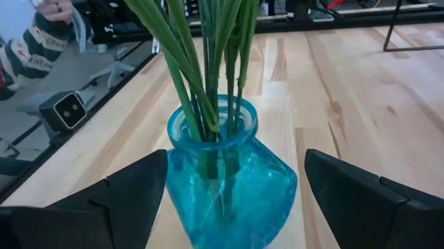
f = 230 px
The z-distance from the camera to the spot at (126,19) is 70.1cm.
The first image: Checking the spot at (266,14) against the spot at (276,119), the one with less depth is the spot at (276,119).
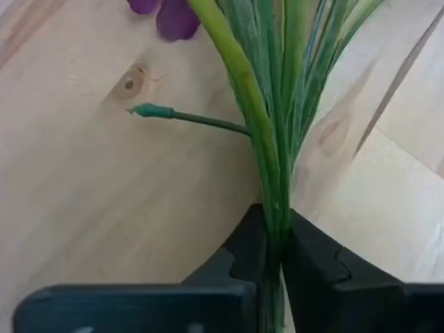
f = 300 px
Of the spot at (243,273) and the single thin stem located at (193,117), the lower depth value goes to the spot at (243,273).
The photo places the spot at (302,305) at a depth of 7.1cm.
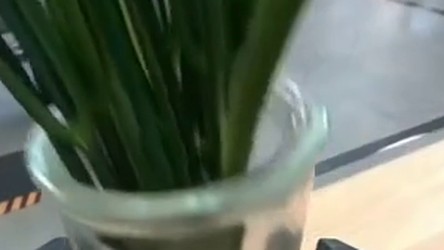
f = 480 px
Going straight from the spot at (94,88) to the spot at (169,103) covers 1.5cm.
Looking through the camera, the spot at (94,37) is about 8.6cm away.
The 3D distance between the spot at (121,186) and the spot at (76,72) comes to 2.6cm.
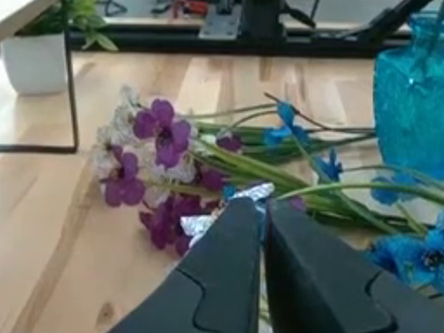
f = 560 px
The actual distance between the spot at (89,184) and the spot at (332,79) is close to 36.6cm.
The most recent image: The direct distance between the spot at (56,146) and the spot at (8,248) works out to 16.0cm.
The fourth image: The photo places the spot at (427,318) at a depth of 6.4cm.
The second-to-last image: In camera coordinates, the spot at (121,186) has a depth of 9.8cm.
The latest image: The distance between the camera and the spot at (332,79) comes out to 71.6cm.
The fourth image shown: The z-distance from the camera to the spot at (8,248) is 41.1cm.
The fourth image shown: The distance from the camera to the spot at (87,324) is 34.5cm.
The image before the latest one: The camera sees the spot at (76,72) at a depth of 8.7cm.
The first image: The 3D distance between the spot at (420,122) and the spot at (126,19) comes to 75.8cm.
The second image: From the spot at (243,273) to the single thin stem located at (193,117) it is 7.5cm.
